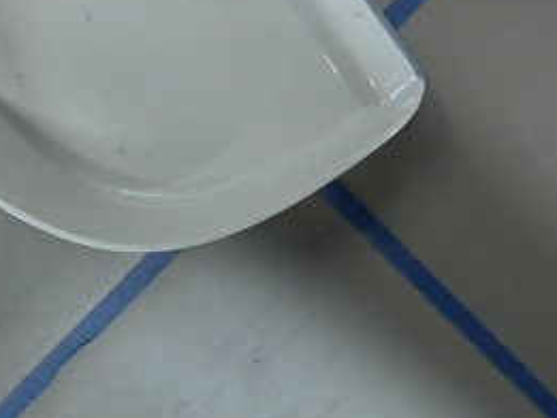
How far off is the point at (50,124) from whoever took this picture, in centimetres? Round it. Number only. 40
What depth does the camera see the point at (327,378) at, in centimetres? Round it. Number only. 43
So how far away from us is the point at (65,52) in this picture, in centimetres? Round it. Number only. 40
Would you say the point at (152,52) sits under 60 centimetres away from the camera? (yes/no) Yes.
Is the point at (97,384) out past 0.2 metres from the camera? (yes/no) Yes.
